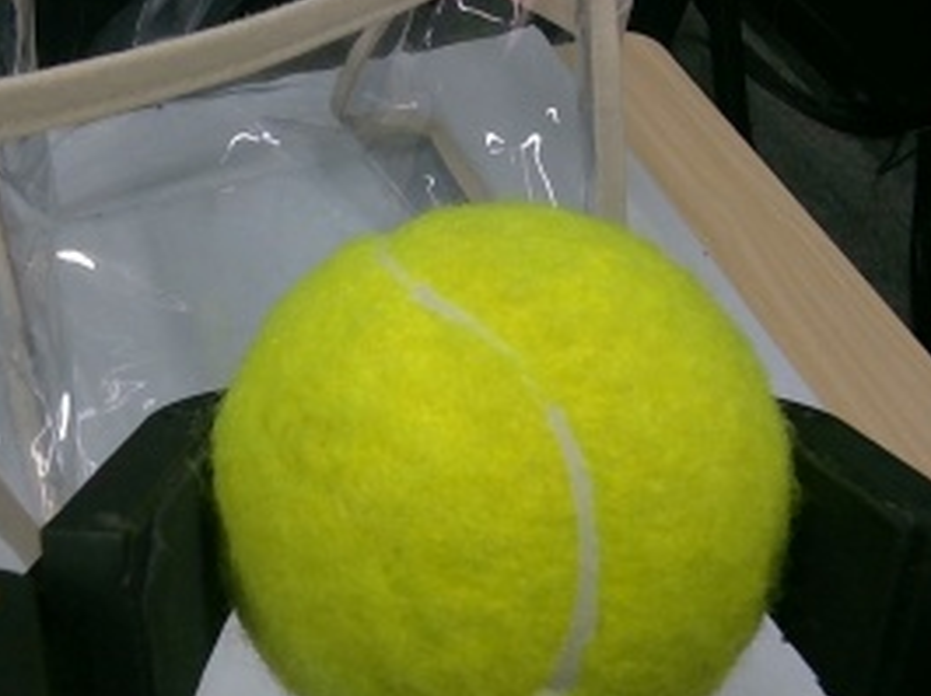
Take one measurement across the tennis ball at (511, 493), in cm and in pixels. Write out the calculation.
Physical size ≈ 6.1 cm
Opposite edges: (218, 493), (792, 493)
Size in pixels = 792 - 218 = 574 px
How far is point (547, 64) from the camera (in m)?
0.476
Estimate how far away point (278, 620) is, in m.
0.077
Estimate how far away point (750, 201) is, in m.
0.468
